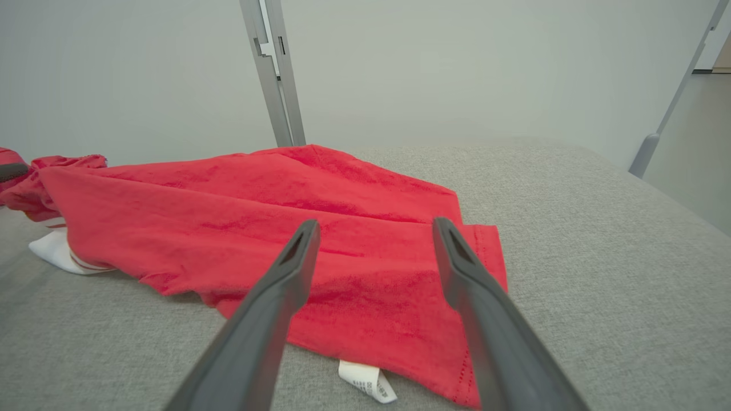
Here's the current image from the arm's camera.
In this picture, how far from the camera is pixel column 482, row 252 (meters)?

Around 0.197m.

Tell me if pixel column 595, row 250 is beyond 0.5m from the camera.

no

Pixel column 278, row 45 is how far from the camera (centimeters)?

Depth: 60.7cm.

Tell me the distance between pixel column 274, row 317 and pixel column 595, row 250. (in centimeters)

27.1cm or so.

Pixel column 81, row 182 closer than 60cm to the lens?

yes

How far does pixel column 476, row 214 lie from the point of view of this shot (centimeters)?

Roughly 27.3cm from the viewpoint.

